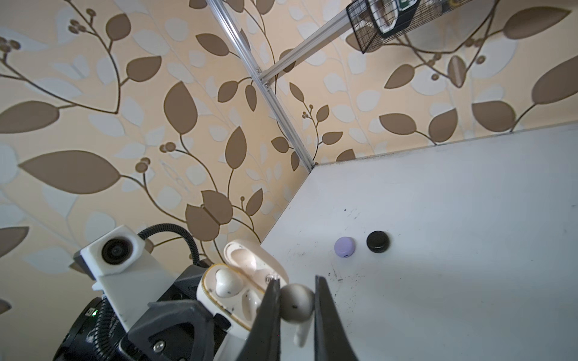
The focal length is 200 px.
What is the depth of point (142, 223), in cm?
54.3
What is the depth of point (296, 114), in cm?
85.6
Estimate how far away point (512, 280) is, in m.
0.297
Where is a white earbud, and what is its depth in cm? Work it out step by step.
Location: (229, 285)
Edges: (216, 283), (243, 283)
Size in pixels = 243 - 216 = 27 px
Actual size ≈ 1.7 cm
Distance = focal length * actual size / size in pixels = 200 * 1.7 / 27 = 12.6 cm
